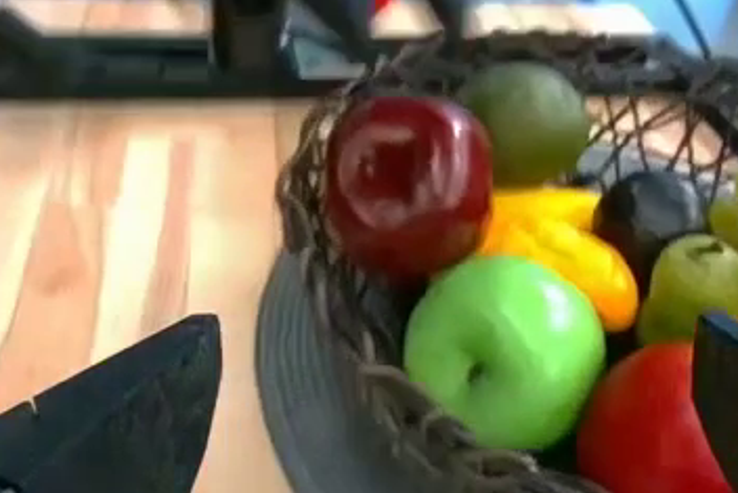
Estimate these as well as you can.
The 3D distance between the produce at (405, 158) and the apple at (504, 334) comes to 0.081 m.
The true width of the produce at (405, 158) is 0.068 m.
